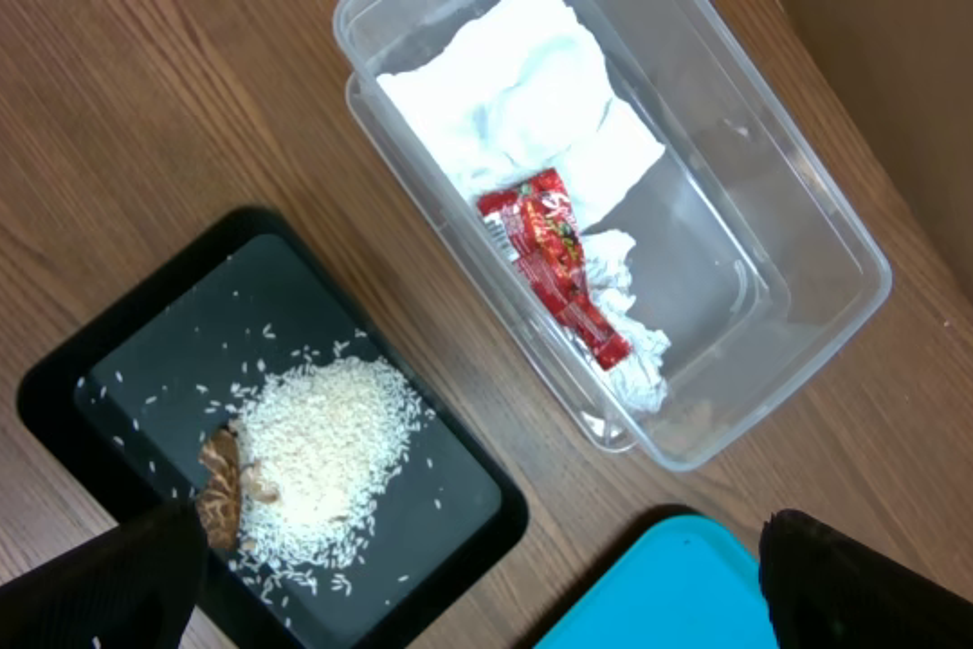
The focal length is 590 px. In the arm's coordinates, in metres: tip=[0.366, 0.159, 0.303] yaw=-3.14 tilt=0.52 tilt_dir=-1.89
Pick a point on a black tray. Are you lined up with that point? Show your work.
Black tray: pixel (245, 280)
Where the gripper would land: (403, 393)
Offset right in the picture ≈ -0.104 m
Offset up in the picture ≈ 0.074 m
Picture right, in the arm's axes = (cos(yaw), sin(yaw)) = (cos(-3.14), sin(-3.14)) = (-1.000, -0.002)
Picture up, in the arm's axes = (-sin(yaw), cos(yaw)) = (0.002, -1.000)
Move = offset right × picture right + offset up × picture up = -0.104 × (-1.000, -0.002) + 0.074 × (0.002, -1.000) = (0.104, -0.074) m
New position = tip + move = (0.366, 0.159) + (0.104, -0.074) = (0.470, 0.085) m
Length of the move = √(0.104² + (-0.074)²) = 0.128 m
Lined up (within 0.02 m)? 0.128 ≥ 0.02, so no
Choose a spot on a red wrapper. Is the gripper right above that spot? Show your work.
Red wrapper: pixel (527, 213)
Where the gripper would land: (403, 393)
Offset right in the picture ≈ 0.075 m
Offset up in the picture ≈ 0.118 m
Picture right, in the arm's axes = (cos(yaw), sin(yaw)) = (cos(-3.14), sin(-3.14)) = (-1.000, -0.002)
Picture up, in the arm's axes = (-sin(yaw), cos(yaw)) = (0.002, -1.000)
Move = offset right × picture right + offset up × picture up = 0.075 × (-1.000, -0.002) + 0.118 × (0.002, -1.000) = (-0.075, -0.118) m
New position = tip + move = (0.366, 0.159) + (-0.075, -0.118) = (0.291, 0.041) m
Length of the move = √((-0.075)² + (-0.118)²) = 0.140 m
Lined up (within 0.02 m)? 0.140 ≥ 0.02, so no
